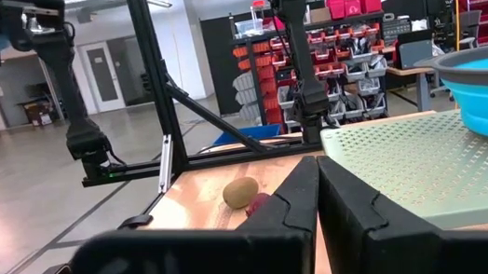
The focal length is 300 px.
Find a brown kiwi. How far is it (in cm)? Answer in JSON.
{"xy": [240, 190], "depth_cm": 55.9}
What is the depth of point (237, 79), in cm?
284.5
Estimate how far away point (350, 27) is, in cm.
231.0
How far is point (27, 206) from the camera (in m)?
2.862
